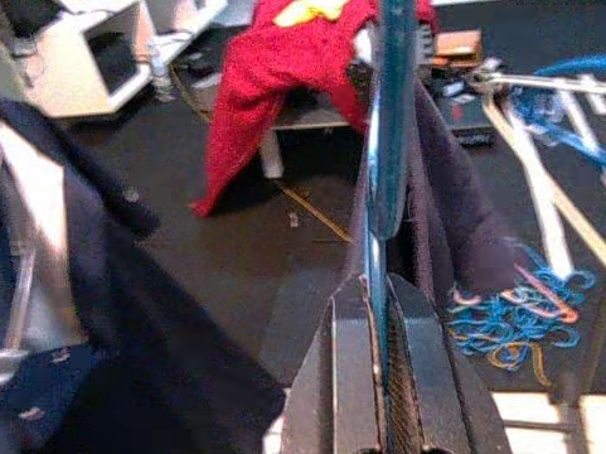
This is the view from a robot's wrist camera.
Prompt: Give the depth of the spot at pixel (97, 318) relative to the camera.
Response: 410mm.

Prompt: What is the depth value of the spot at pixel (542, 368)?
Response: Approximately 1025mm.

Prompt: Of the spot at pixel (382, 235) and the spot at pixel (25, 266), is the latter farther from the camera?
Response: Yes

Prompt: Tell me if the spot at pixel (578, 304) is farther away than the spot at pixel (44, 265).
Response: Yes

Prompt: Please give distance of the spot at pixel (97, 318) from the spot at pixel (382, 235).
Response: I get 369mm.

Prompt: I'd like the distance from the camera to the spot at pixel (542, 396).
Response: Looks like 982mm.

